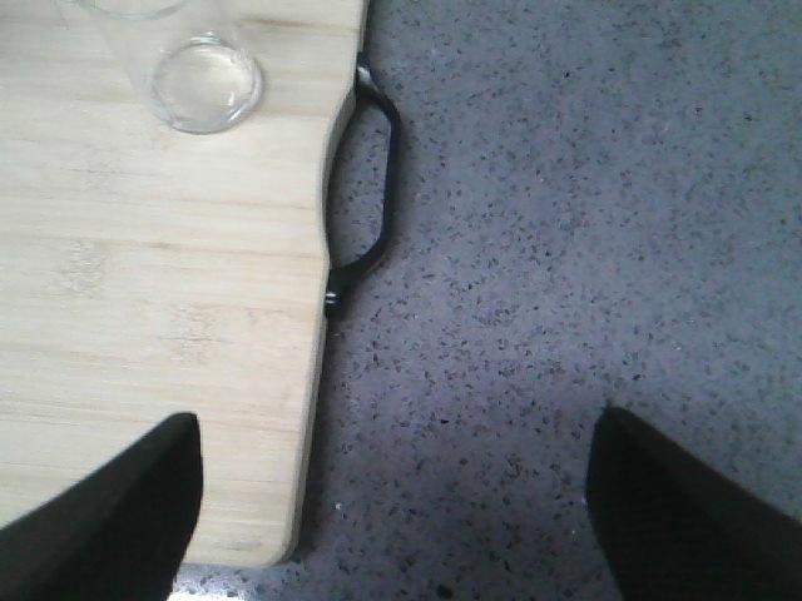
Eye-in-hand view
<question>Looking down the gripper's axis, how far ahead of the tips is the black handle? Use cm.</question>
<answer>Approximately 10.6 centimeters.</answer>
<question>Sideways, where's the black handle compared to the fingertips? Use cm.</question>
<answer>Left 2.1 centimeters.</answer>
